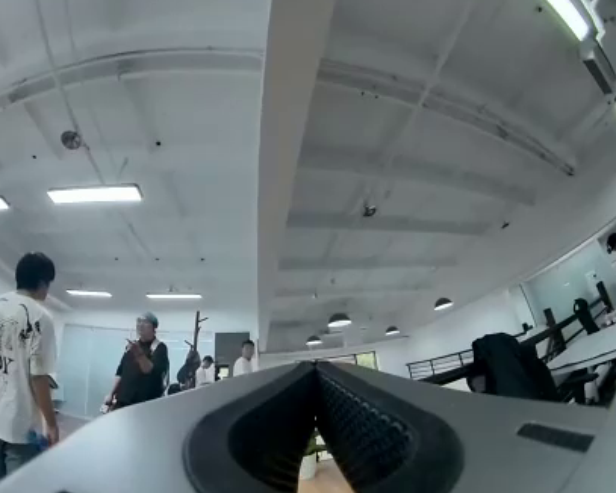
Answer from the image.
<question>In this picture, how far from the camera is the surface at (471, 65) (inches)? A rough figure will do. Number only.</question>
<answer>62</answer>
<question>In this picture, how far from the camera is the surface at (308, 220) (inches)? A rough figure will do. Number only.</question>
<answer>148</answer>
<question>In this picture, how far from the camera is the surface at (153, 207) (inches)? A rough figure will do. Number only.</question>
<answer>119</answer>
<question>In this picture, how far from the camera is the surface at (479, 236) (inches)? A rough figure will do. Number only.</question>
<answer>196</answer>
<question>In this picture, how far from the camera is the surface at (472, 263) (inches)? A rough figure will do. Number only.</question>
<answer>211</answer>
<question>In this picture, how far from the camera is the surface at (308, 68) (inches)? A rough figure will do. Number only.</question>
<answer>30</answer>
